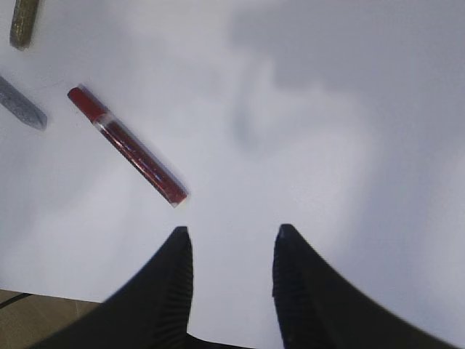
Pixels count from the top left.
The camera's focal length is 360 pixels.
Question: Which side of the image, left or right, is farther from the silver pen at (22, 105)?
[1] left [2] right
Answer: [2]

Question: If the red pen at (127, 145) and the silver pen at (22, 105) were swept rightward together in the camera's view, which of the silver pen at (22, 105) or the red pen at (127, 145) would be at the back, liable to be bumped from behind?
[1] the red pen [2] the silver pen
Answer: [2]

Question: If pixel rows were numbered from the bottom of the photo upward, which of the gold pen at (24, 22) or the silver pen at (22, 105) would sit on a lower-numbered row?
[1] the silver pen [2] the gold pen
Answer: [1]

Question: Asked which side of the red pen at (127, 145) the gold pen at (24, 22) is on, which answer would be the truth, right or left?
[1] right [2] left
Answer: [2]

